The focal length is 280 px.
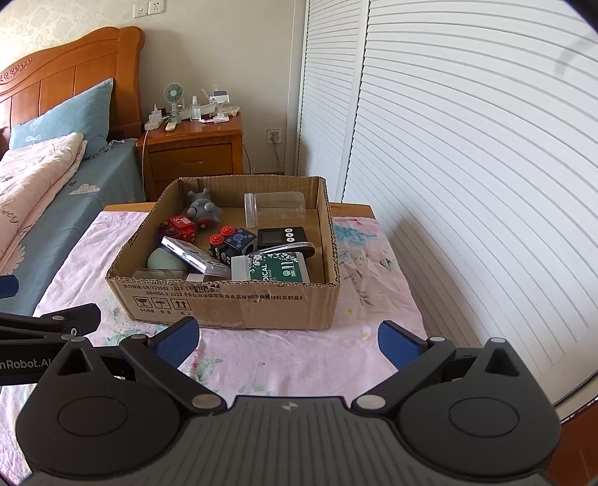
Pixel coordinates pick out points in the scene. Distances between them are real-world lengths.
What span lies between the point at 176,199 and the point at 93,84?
3.840 feet

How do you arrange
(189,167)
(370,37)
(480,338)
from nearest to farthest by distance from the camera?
(480,338)
(370,37)
(189,167)

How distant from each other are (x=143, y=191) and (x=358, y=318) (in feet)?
3.827

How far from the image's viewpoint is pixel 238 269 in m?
0.302

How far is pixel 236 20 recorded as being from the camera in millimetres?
1024

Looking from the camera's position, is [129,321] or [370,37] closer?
[129,321]

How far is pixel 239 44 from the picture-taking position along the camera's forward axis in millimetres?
1118

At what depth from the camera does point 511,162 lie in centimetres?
27.0

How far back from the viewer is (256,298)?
0.270m

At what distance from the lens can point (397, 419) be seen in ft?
0.164

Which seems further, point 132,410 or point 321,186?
point 321,186

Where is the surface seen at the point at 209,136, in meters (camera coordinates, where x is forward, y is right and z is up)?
(1.069, -0.337, 0.503)

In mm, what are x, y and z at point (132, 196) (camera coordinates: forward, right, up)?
(1011, -656, 248)

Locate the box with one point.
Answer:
(232, 303)

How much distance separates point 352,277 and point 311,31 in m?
1.283

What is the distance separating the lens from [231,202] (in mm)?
471

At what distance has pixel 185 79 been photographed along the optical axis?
1171 millimetres

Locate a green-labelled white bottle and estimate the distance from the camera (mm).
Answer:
(270, 267), 305 mm

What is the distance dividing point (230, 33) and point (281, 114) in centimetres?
56.2
